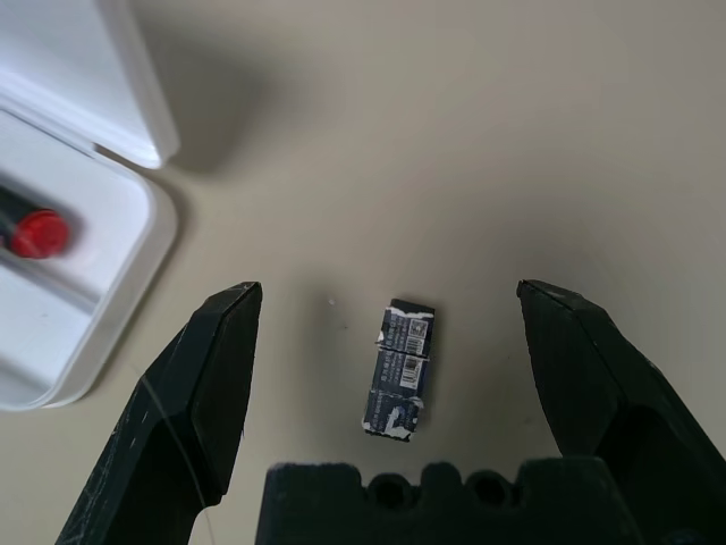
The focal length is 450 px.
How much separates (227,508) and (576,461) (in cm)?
12.3

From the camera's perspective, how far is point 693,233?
15.2 cm

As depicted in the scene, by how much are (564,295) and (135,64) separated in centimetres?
11.5

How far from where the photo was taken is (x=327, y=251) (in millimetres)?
157

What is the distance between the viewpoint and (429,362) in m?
0.151

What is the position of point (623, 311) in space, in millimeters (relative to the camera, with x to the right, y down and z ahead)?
(91, 14, 150)

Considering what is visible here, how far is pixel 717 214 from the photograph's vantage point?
0.152m

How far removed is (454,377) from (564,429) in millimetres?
57

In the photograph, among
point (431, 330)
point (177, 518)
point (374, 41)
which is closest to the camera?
point (177, 518)

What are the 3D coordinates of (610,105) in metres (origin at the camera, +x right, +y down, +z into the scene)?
(0.091, -0.060, 0.159)

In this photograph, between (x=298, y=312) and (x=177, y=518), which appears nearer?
(x=177, y=518)

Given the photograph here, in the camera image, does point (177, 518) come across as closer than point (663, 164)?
Yes

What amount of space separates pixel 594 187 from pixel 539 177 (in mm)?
20

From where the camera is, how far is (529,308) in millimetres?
114

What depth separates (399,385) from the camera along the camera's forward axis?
14.2cm

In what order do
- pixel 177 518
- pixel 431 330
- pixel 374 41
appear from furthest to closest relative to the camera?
1. pixel 374 41
2. pixel 431 330
3. pixel 177 518

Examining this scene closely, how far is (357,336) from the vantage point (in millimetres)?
153

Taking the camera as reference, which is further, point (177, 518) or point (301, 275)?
point (301, 275)

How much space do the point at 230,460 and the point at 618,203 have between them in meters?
0.147

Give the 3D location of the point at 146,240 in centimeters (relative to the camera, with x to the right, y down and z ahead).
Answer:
(-7.0, -1.0, 14.9)

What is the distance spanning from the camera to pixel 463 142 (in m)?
0.160

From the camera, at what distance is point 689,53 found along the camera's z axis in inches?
6.30

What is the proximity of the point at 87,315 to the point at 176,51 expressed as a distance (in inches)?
4.09
